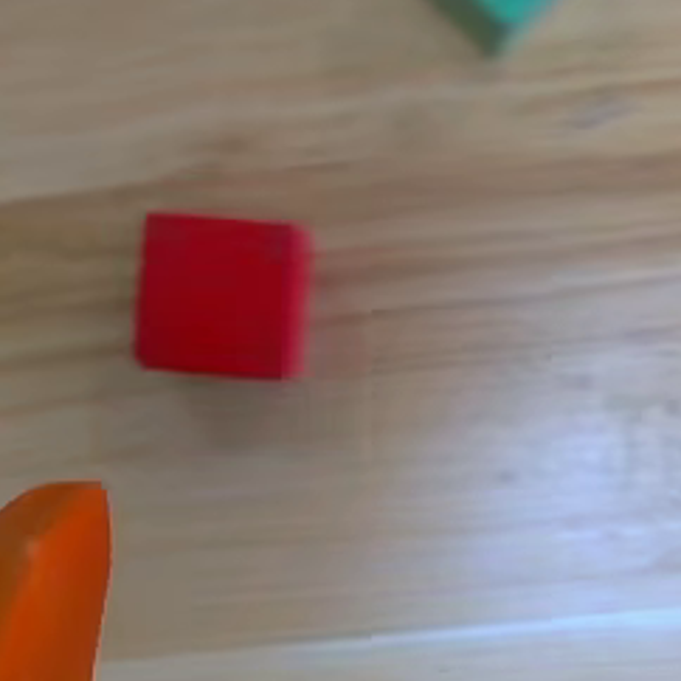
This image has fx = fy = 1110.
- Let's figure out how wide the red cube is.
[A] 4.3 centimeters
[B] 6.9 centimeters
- [A]
